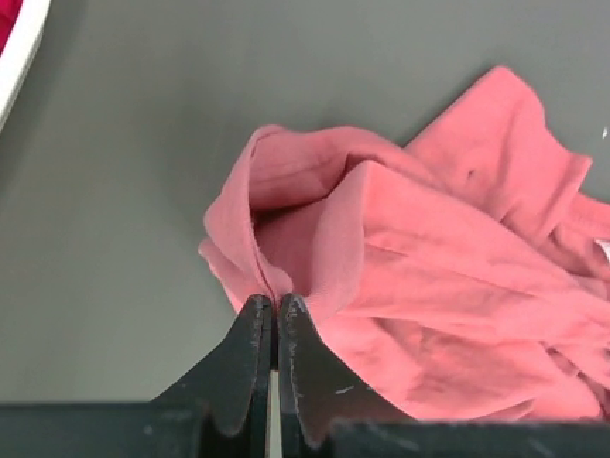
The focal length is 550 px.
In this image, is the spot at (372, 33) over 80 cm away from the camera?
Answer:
Nope
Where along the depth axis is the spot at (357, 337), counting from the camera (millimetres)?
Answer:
301 mm
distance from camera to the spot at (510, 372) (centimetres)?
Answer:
32.8 cm
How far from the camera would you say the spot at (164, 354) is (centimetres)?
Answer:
34.5 cm
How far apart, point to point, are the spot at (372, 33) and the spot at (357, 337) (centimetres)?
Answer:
18.6 cm
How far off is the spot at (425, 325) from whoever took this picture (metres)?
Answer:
0.312 m
